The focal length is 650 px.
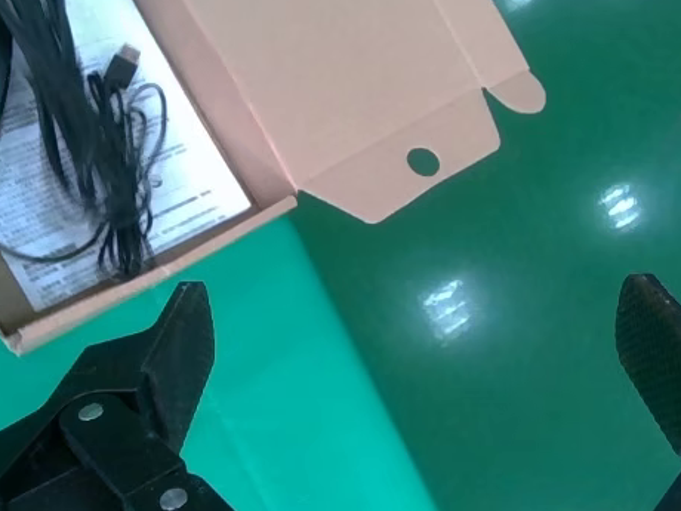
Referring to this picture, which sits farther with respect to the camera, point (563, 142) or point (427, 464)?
point (563, 142)

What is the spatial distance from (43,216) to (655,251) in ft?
1.700

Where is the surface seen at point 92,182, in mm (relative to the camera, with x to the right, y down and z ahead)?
(-151, -44, 402)

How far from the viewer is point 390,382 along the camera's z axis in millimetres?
461

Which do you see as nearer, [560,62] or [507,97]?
[507,97]

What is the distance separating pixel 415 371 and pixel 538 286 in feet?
0.477

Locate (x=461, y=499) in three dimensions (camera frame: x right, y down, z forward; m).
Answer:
(0.088, 0.178, 0.463)

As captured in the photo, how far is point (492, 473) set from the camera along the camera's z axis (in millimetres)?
481

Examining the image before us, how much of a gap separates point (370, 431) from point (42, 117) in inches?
11.45

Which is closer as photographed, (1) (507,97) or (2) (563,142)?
(1) (507,97)

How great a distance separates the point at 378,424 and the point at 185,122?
0.245 metres

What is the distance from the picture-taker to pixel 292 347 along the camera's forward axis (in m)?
0.436

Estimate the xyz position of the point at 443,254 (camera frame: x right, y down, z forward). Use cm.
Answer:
(8.2, -0.1, 50.8)

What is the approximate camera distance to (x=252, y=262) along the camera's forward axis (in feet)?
1.437

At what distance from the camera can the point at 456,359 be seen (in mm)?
491

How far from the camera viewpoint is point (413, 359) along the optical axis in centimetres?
47.5

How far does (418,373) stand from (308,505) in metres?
0.123

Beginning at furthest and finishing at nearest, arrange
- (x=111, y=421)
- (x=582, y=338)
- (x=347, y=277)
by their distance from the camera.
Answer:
(x=582, y=338) > (x=347, y=277) > (x=111, y=421)

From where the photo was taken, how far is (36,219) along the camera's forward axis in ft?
1.263

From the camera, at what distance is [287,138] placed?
414mm

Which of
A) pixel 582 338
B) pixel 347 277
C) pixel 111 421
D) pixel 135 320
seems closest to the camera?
pixel 111 421

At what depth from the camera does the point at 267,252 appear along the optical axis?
44.4cm

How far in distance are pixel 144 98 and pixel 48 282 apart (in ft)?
0.443
